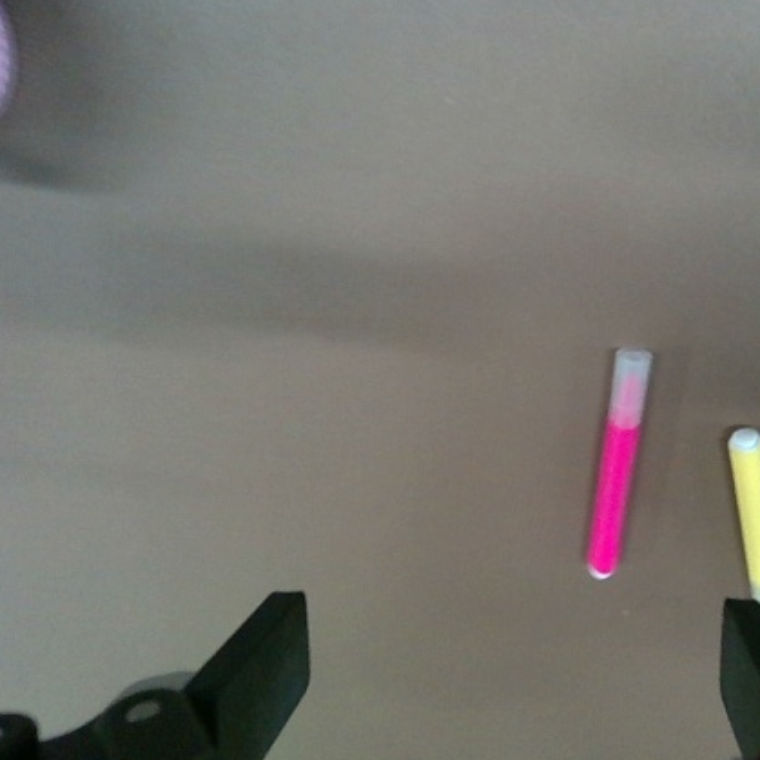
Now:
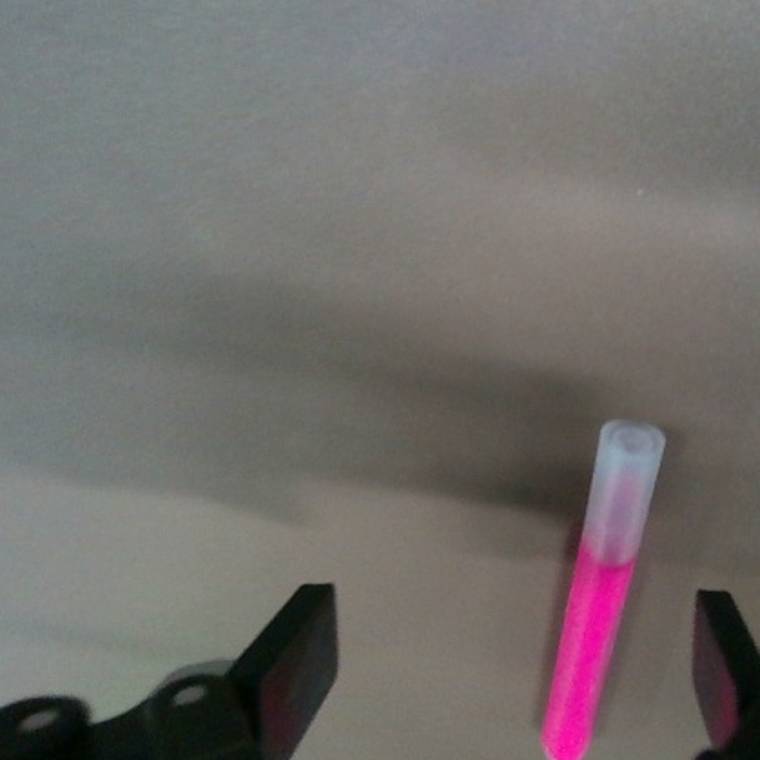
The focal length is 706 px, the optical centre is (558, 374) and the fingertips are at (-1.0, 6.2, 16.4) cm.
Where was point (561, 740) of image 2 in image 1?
[599, 559]
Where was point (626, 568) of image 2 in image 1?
[636, 430]
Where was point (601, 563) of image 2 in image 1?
[621, 429]
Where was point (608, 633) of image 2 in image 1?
[628, 473]
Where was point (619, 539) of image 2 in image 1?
[631, 413]
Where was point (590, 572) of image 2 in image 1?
[614, 435]
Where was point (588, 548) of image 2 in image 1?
[614, 420]
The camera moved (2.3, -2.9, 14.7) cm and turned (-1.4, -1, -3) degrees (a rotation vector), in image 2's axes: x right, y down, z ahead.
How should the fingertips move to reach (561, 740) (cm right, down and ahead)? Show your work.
Same point in image 1: (599, 559)
Lens distortion: small
Corrected for the turn = (599, 559) rotated by (1.4, 1, 3) degrees = (602, 543)
Parallax in y = 543 - 740 = -197 px
Pixels from centre = 543 - 374 = 169 px
Depth = (focal length * move down - pixels from centre * move ahead) / parallax = (706 * (-2.9) - 169 * 14.7) / (-197) = (-2047.4 - 2484.3) / (-197) = -4531.7 / (-197) = 23.0 cm
Right of the camera ~ 0.1 cm
Down from the camera ~ 12.1 cm
Offset = (right, down, depth) - fingertips = (0.1, 12.1, 23.0) - (-1.0, 6.2, 16.4) = (1.1, 5.9, 6.6) cm
Between the fingers? no
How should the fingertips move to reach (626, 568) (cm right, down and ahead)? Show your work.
Same point in image 1: (636, 430)
Lens distortion: small
Corrected for the turn = (636, 430) rotated by (1.4, 1, 3) degrees = (646, 417)
Parallax in y = 417 - 568 = -151 px
Pixels from centre = 417 - 374 = 43 px
Depth = (focal length * move down - pixels from centre * move ahead) / parallax = (706 * (-2.9) - 43 * 14.7) / (-151) = (-2047.4 - 632.1) / (-151) = -2679.5 / (-151) = 17.7 cm
Right of the camera = (x - centre x) * depth / focal length = (626 - 558) * 17.7 / 706 = 1.7 cm
Down from the camera = (y - centre y) * depth / focal length = (568 - 374) * 17.7 / 706 = 4.9 cm
Offset = (right, down, depth) - fingertips = (1.7, 4.9, 17.7) - (-1.0, 6.2, 16.4) = (2.7, -1.3, 1.3) cm
Between the fingers? maybe
